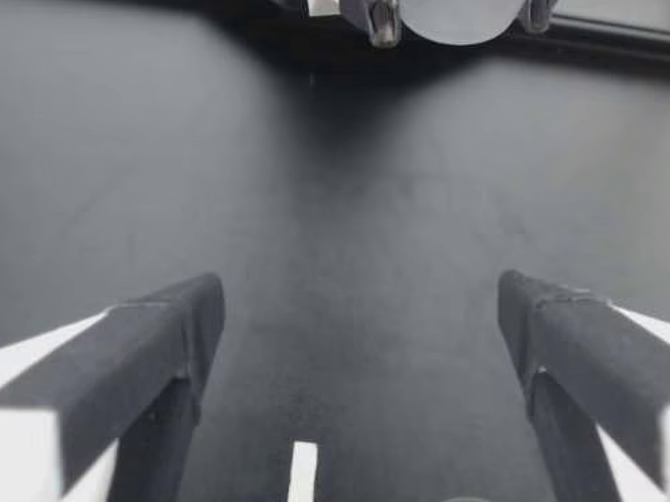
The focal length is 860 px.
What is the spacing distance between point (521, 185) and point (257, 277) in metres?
0.160

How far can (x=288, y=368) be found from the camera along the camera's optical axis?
0.354 metres

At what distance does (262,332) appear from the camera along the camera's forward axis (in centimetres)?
36.6

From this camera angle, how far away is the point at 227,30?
1.771ft

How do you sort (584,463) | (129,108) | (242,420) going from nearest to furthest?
(584,463) < (242,420) < (129,108)

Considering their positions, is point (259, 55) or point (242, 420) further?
point (259, 55)

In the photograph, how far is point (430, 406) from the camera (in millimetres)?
348

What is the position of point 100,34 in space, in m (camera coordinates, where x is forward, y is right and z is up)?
(0.520, -0.140, 0.130)

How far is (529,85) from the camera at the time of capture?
534mm

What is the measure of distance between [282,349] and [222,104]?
177mm

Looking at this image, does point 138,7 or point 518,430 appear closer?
point 518,430

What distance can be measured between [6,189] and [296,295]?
149 millimetres

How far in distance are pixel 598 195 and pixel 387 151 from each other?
0.385ft

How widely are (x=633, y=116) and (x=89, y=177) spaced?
1.058 ft

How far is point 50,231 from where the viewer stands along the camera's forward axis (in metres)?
0.396

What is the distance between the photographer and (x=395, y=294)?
0.390 meters

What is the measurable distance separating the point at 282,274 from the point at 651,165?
235mm

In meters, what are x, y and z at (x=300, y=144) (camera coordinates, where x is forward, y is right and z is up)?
(0.464, -0.019, 0.058)

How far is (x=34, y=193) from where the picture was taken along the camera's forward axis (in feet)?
1.354

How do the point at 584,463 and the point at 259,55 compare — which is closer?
the point at 584,463

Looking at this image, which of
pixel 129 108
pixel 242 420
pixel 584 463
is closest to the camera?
pixel 584 463

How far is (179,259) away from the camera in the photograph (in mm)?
392

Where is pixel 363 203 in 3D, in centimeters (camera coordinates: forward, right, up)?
(43.4, 1.4, 2.4)
